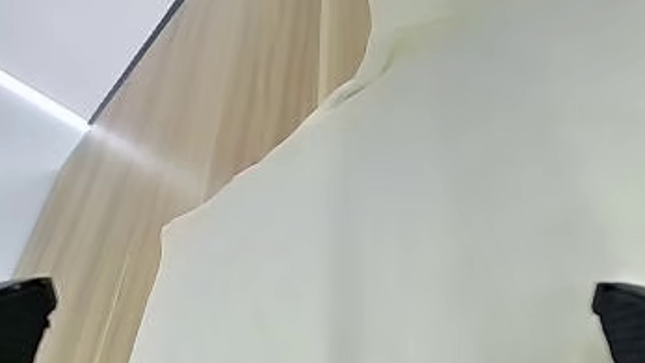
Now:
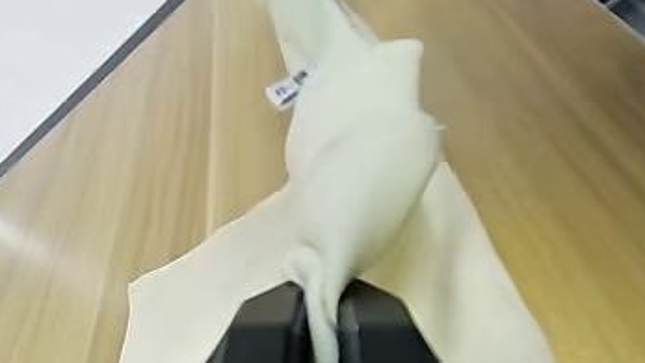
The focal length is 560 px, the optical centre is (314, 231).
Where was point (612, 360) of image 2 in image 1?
out of view
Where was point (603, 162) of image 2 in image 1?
out of view
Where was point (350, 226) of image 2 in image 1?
moved
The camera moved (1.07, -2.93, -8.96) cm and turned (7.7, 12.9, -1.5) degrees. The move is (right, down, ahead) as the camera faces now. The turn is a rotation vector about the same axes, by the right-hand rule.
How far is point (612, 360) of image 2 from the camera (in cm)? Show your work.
Same point in image 1: out of view, so can't triangulate
Estimated depth ~ 19.8 cm
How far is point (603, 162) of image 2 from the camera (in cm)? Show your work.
Same point in image 1: out of view, so can't triangulate
Estimated depth ~ 24.4 cm
